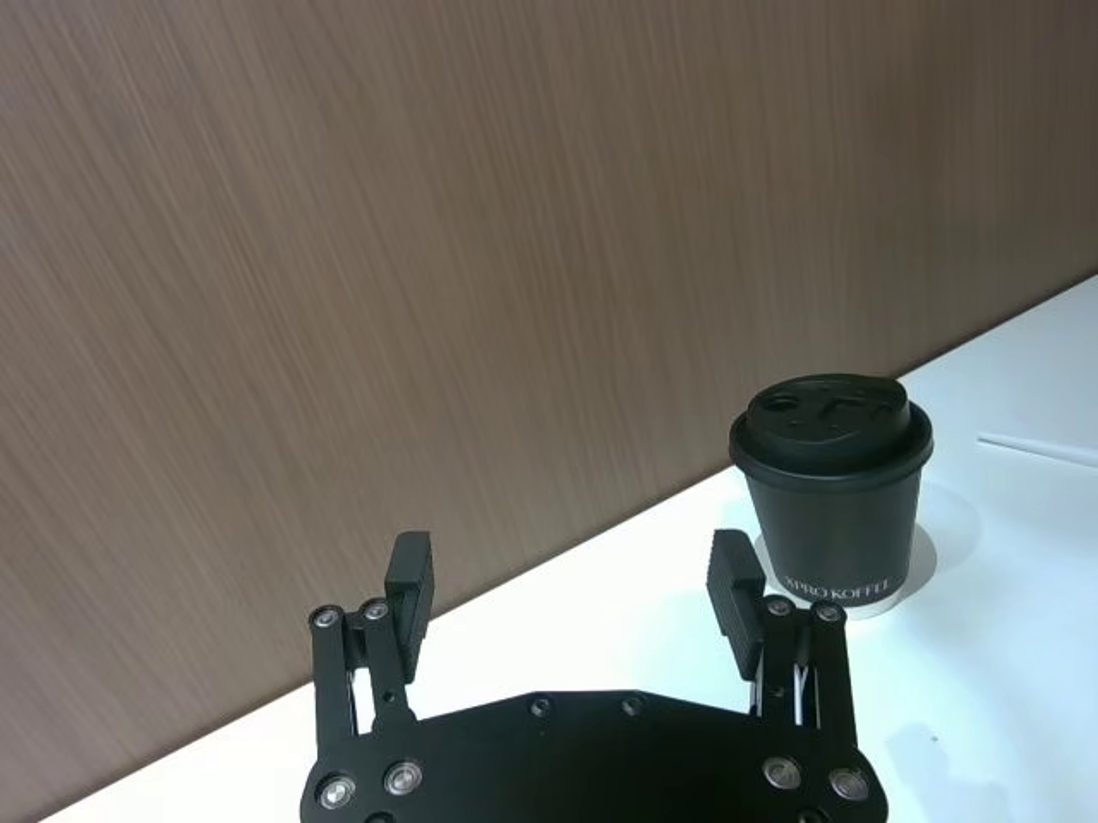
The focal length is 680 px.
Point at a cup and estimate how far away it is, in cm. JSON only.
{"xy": [832, 450], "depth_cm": 29.3}
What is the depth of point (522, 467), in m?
0.42
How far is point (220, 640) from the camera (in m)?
0.37
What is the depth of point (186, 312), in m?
0.32
